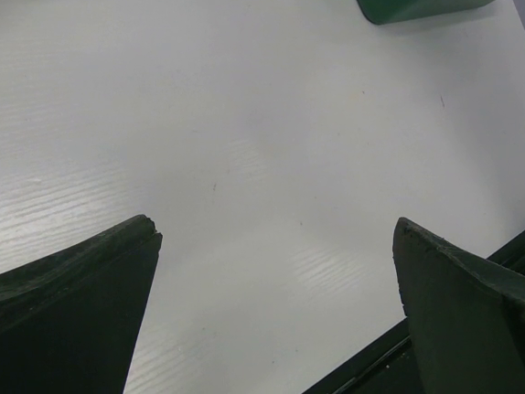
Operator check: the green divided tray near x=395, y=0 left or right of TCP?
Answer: It's right for the green divided tray near x=395, y=0.
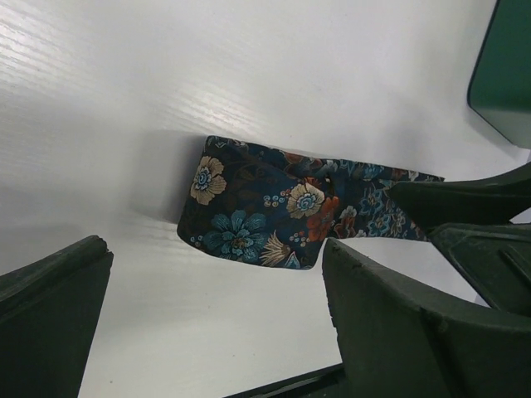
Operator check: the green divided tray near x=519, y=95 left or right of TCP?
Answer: It's right for the green divided tray near x=519, y=95.
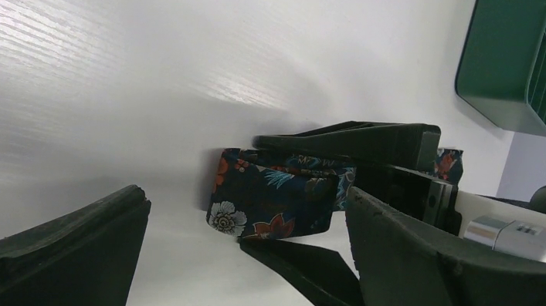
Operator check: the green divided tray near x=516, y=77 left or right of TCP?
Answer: It's right for the green divided tray near x=516, y=77.
